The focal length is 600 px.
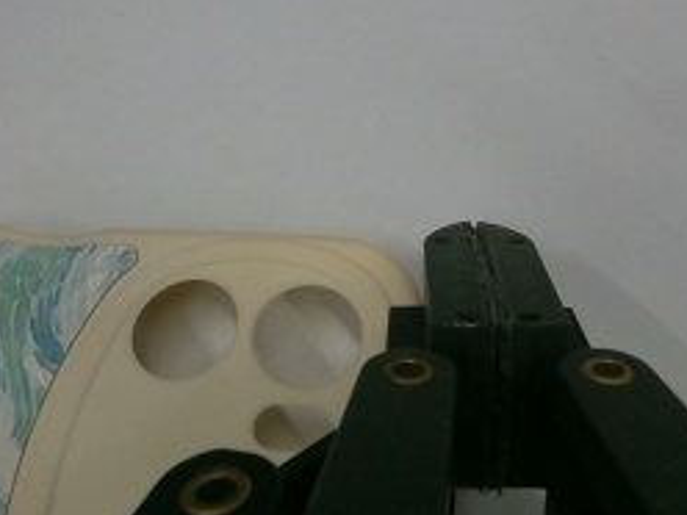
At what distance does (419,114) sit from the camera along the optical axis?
0.138 meters

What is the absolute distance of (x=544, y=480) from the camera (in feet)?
0.250

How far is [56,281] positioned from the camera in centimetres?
11.5

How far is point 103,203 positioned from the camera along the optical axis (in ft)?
0.453

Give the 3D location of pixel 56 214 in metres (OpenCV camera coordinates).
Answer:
(-0.061, -0.009, 0.138)

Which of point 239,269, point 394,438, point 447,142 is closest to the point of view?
point 394,438

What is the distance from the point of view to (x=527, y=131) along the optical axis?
0.132 metres

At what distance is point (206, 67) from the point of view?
15.2 centimetres

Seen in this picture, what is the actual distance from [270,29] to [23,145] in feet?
0.210

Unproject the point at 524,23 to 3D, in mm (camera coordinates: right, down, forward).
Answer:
(46, -59, 146)

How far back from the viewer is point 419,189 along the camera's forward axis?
0.423 ft

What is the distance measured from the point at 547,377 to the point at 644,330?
0.155 ft

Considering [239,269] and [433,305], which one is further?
[239,269]

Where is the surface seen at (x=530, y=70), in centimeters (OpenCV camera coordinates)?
(4.5, -4.5, 13.9)

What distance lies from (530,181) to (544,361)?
0.062 meters

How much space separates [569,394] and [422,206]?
67 mm

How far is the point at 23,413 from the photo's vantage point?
10.4 cm

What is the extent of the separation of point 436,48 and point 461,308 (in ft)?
0.297

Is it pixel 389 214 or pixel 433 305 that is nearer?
pixel 433 305

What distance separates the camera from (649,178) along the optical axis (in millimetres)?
122

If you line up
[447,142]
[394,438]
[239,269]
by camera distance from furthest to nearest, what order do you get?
[447,142], [239,269], [394,438]

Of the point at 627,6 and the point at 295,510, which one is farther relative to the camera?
the point at 627,6

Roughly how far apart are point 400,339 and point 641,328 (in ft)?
0.182
